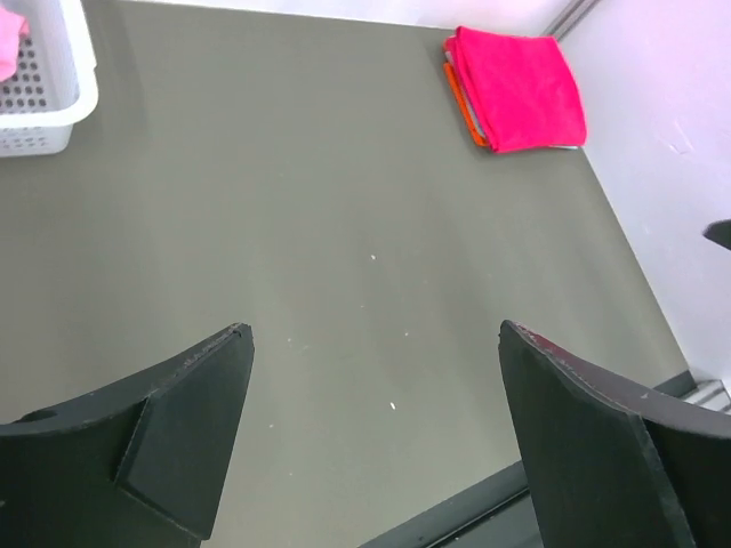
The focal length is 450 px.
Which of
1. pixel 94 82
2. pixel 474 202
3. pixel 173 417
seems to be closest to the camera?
pixel 173 417

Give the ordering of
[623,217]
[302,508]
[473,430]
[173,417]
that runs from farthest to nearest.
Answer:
[623,217], [473,430], [302,508], [173,417]

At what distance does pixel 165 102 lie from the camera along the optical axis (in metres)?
0.530

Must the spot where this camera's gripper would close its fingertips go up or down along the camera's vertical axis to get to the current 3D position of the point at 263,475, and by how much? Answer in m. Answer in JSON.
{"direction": "down", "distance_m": 0.181}

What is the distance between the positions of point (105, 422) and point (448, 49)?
0.803m

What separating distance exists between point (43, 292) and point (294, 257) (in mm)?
249

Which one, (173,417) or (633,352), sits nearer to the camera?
(173,417)

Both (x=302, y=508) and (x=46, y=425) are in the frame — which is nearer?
(x=46, y=425)

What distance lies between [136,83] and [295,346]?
36.4 centimetres

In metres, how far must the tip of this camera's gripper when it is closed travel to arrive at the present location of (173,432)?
0.073

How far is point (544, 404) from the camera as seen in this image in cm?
10.8

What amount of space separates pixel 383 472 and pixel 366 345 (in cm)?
14.1

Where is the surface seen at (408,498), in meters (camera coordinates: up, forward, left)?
(-0.248, 0.491, -0.041)

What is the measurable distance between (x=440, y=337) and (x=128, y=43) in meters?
0.529

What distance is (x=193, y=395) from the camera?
0.101m

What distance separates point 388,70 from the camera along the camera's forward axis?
2.298 ft

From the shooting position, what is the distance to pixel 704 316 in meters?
0.773

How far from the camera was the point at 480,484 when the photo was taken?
1.743 feet

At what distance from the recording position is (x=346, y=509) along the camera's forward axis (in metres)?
0.462

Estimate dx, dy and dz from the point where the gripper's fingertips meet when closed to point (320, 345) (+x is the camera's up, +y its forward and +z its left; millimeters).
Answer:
(-61, 359, 59)

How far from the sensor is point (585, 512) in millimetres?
86

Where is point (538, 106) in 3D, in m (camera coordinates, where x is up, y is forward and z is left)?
(0.281, 0.741, -0.279)

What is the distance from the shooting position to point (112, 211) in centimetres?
46.6

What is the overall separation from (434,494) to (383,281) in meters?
0.257

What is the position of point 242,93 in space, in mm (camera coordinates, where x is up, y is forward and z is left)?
(237, 578, 168)

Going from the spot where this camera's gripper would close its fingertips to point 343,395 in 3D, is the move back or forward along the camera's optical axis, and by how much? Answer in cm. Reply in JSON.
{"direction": "forward", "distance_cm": 35.0}

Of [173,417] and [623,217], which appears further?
[623,217]
